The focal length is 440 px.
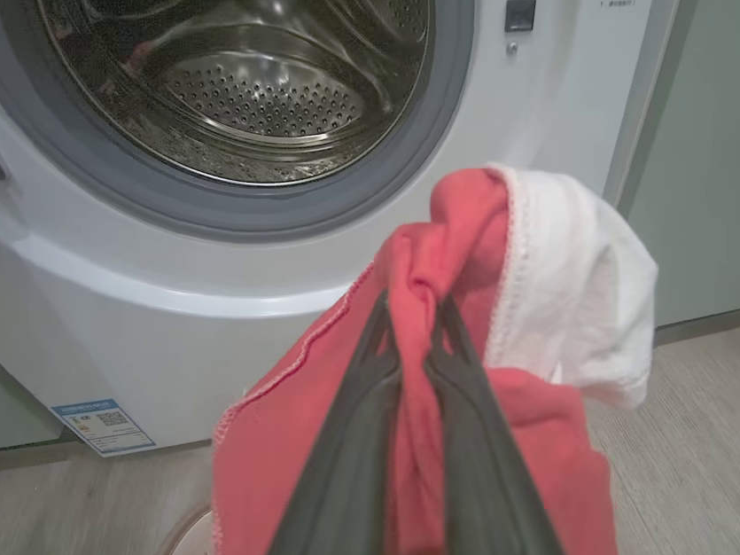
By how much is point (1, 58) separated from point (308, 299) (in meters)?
0.292

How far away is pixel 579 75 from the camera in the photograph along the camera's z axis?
0.305 metres

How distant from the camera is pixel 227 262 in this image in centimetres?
42.6

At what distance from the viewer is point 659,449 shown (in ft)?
1.729

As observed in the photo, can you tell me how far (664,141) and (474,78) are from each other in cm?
19.3

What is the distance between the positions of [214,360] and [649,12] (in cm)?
50.5

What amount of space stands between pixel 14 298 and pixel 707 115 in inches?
24.89

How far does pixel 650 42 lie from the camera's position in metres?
0.305

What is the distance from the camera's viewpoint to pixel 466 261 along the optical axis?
96 mm

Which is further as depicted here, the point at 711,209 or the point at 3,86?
the point at 711,209

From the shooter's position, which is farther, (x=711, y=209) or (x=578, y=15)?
(x=711, y=209)

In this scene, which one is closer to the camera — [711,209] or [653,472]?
[711,209]

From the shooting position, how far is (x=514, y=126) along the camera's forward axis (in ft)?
1.147

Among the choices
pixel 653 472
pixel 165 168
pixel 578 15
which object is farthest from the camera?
pixel 653 472

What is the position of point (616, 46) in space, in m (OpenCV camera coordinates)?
(0.182, -0.172, 0.291)

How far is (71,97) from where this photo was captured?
343 mm

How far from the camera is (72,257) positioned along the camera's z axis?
1.312ft

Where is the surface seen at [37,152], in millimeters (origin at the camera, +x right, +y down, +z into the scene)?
(-240, -91, 336)

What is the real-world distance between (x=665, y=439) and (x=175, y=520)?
0.618 meters

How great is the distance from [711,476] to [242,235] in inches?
23.94

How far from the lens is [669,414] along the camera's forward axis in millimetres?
559

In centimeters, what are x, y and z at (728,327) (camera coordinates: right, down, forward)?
(59.1, 8.6, 65.1)

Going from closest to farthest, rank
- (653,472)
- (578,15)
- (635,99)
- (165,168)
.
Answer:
1. (578,15)
2. (635,99)
3. (165,168)
4. (653,472)
